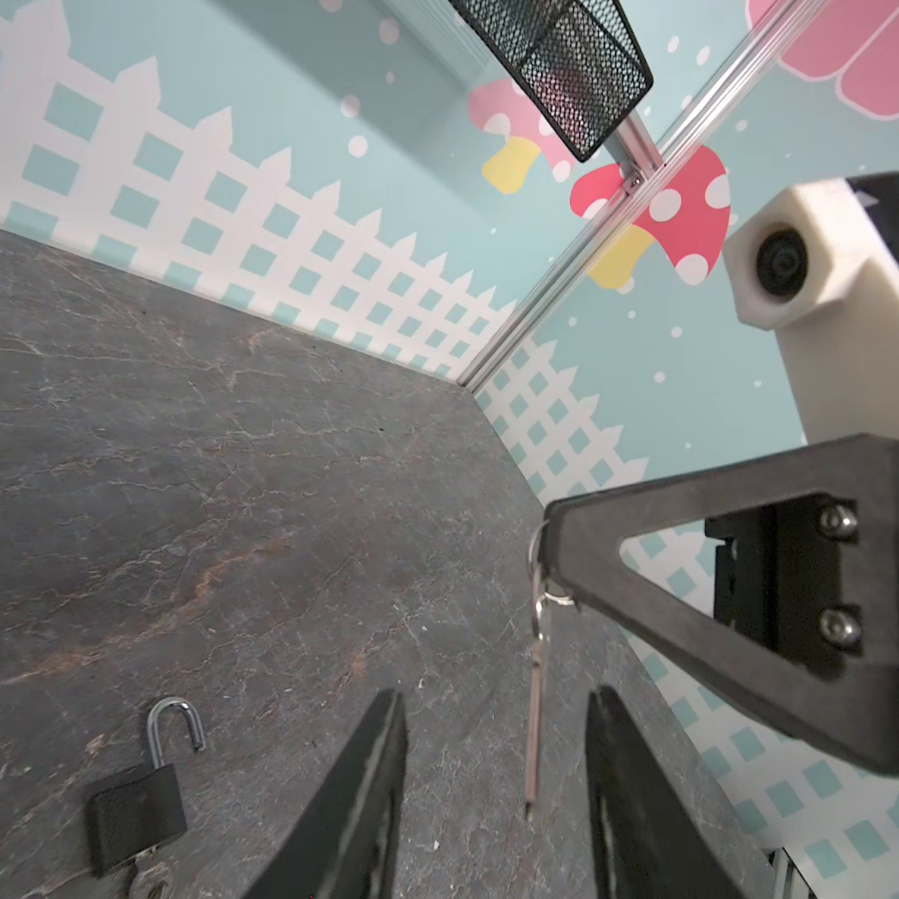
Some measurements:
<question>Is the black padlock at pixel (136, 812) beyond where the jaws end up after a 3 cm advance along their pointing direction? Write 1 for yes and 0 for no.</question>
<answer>1</answer>
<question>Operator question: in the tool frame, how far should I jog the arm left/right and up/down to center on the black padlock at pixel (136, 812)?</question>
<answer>15.1 cm left; 14.7 cm down</answer>
